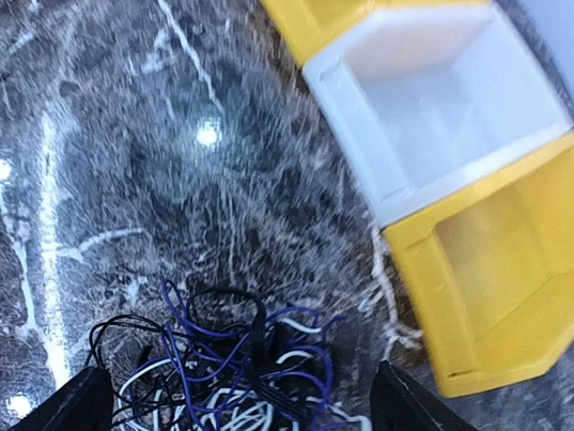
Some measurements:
Input: Quick one: left or right to back the gripper off from the yellow bin at (493, 261)?
Output: left
Input: To back the gripper away from the white bin at (436, 96) along the image's horizontal axis, should it move left or right?
Output: left
Input: Picture-wise, is the yellow bin at (493, 261) up or down from the white bin at (436, 96)?
Output: down
